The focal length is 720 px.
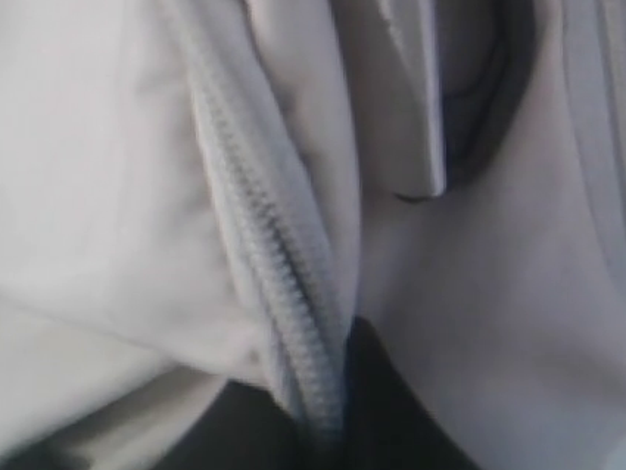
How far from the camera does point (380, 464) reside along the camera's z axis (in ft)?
0.256

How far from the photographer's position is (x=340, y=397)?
0.093m

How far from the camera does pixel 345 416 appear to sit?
9.0cm

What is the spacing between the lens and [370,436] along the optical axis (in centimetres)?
8.4

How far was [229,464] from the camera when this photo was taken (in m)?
0.077
